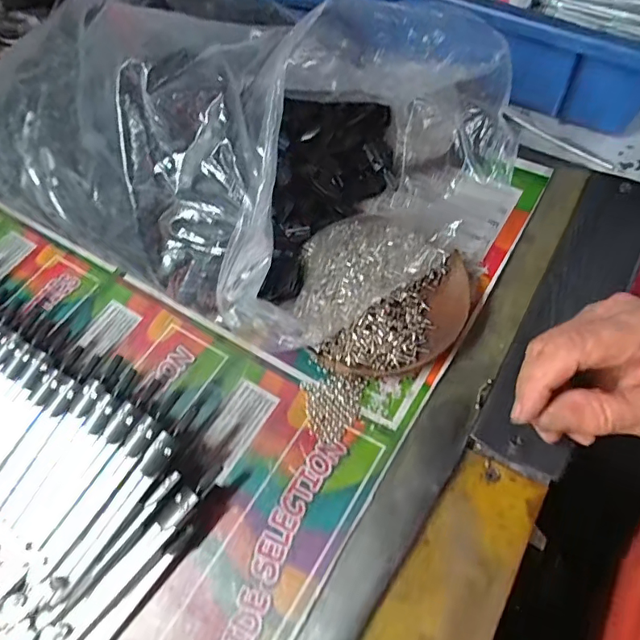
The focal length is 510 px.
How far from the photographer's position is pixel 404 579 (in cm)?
25.0

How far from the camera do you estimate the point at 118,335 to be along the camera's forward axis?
33.8 cm

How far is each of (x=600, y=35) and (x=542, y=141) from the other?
9.2 centimetres

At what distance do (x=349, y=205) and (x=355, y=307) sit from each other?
107 mm

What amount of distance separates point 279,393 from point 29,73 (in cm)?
26.0

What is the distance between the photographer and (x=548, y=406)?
237 millimetres

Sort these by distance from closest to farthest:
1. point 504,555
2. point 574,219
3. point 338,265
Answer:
point 504,555, point 338,265, point 574,219

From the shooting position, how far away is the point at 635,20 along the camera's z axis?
349 millimetres

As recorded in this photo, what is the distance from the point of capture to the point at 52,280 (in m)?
0.364

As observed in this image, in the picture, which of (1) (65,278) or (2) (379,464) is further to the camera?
(1) (65,278)

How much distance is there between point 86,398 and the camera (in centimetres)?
28.0

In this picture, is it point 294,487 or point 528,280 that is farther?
point 528,280

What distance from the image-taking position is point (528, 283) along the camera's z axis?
0.329 m

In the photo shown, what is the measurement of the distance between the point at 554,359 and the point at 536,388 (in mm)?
16

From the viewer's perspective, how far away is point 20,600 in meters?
0.250

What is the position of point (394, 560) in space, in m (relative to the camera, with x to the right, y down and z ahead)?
(0.037, 0.120, 0.253)

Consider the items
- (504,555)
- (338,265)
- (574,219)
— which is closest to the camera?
(504,555)

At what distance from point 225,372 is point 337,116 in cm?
19.4

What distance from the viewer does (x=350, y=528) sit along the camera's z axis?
0.853 ft

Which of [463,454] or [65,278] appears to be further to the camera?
[65,278]

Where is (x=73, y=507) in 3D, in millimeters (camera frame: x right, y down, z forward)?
(-128, 97, 262)

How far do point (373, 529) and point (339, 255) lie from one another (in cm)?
15.8

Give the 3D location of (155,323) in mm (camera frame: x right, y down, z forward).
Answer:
(-110, 2, 339)
